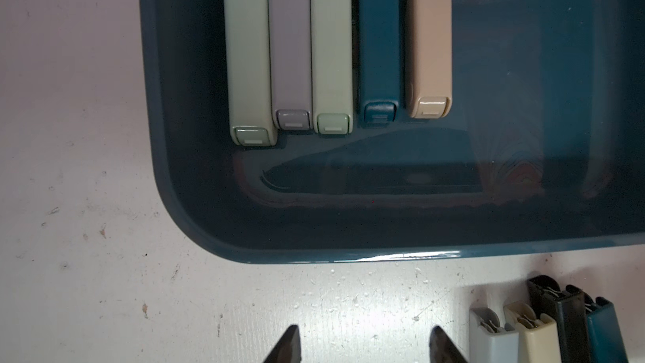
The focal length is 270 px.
Please state the horizontal and vertical adjustment that aligns the gripper's axis with the green stapler located at x=332, y=47. Measure in cm. No need to be exact. Tell me briefly. 2 cm left and 9 cm up to line up with the green stapler located at x=332, y=47.
How far away along the pointing direction is the green stapler located at x=332, y=47 from the gripper fingertips? Measure in cm. No need to be exact. Tell me briefly. It's 14 cm.
